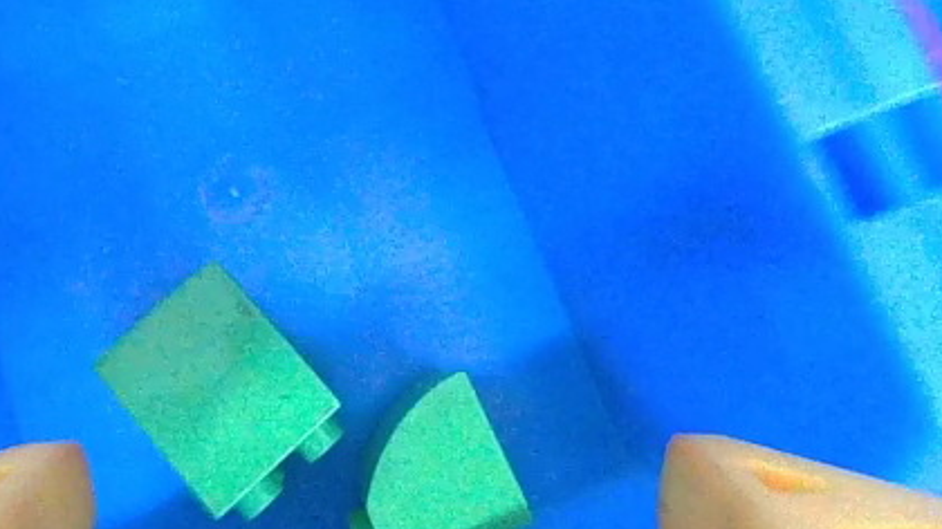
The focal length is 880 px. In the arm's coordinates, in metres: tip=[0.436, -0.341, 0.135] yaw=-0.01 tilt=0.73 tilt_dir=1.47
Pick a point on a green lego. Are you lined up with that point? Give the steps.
Green lego: pixel (207, 375)
Spot straight below the gripper: (340, 451)
Offset right in the picture ≈ -0.026 m
Offset up in the picture ≈ 0.014 m
Picture right, in the arm's axes = (cos(yaw), sin(yaw)) = (cos(-0.01), sin(-0.01)) = (1.000, -0.010)
Picture up, in the arm's axes = (-sin(yaw), cos(yaw)) = (0.010, 1.000)
Move = offset right * picture right + offset up * picture up = -0.026 * (1.000, -0.010) + 0.014 * (0.010, 1.000) = (-0.026, 0.014) m
New position = tip + move = (0.436, -0.341) + (-0.026, 0.014) = (0.410, -0.327) m
Length of the move = sqrt((-0.026)^2 + 0.014^2) = 0.030 m
Lined up (within 0.02 m)? 0.030 >= 0.02, so no
